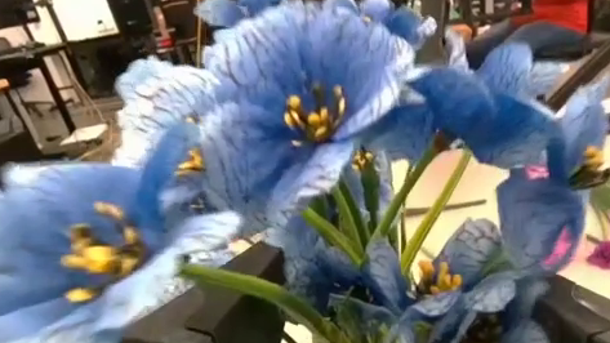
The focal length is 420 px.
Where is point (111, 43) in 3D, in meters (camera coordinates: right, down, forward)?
(-2.132, -1.418, 4.781)

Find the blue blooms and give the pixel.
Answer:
(342,98)

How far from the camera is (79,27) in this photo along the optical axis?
4.50m

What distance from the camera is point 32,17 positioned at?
4.02 meters

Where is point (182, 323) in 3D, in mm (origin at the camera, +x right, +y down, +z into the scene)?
(-18, 23, 63)

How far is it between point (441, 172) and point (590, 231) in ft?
0.75

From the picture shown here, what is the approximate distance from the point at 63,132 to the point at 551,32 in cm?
467.7

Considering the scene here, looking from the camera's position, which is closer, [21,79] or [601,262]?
[601,262]

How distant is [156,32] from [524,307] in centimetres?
485.0

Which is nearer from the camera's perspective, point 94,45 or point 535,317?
point 535,317

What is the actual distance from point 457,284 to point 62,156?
4465 mm

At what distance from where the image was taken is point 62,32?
14.560 feet

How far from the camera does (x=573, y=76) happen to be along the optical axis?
2.056 ft

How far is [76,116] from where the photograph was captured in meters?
4.83

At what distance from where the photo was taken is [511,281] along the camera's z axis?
7.5 cm

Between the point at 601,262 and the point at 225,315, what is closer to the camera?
the point at 225,315

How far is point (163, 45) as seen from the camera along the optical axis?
4415 millimetres

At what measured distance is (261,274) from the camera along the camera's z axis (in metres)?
0.08
